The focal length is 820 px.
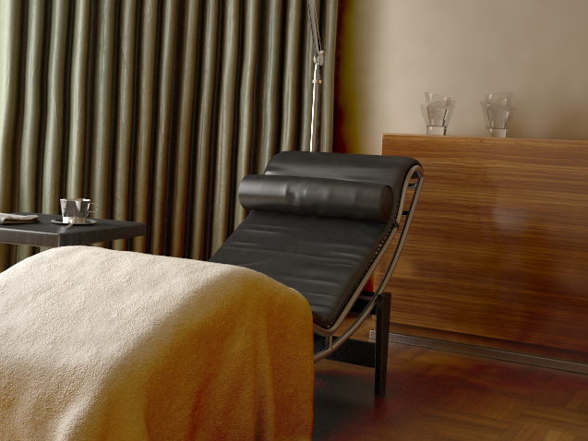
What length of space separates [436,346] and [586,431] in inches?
39.6

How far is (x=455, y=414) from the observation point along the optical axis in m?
2.59

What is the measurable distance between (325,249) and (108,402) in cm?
128

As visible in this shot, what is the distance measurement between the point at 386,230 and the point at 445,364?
731 millimetres

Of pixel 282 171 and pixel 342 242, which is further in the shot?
pixel 282 171

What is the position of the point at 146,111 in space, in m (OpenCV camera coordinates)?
(-0.66, -0.49, 3.63)

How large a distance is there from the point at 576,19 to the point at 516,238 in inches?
41.3

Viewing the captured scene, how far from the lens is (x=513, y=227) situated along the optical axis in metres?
3.26

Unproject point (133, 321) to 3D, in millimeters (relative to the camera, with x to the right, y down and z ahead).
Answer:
(-334, 209, 1727)

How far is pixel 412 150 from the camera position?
3445mm

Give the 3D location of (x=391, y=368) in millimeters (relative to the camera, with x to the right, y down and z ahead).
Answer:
(369, 555, 3109)

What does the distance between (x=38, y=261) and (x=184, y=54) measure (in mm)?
1842

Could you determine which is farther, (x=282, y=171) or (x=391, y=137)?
(x=391, y=137)

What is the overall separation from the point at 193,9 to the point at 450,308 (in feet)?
5.72

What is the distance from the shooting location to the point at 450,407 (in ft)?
8.75

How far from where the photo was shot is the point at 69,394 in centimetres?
159

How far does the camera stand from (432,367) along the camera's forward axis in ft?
10.3

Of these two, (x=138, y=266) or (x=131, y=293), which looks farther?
(x=138, y=266)

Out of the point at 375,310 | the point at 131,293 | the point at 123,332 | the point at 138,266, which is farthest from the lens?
the point at 375,310

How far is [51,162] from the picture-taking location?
11.5 ft

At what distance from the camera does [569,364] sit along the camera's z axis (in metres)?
3.20

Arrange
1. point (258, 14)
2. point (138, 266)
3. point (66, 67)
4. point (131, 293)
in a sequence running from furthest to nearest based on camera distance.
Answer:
point (258, 14), point (66, 67), point (138, 266), point (131, 293)

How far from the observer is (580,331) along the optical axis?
3.16 meters
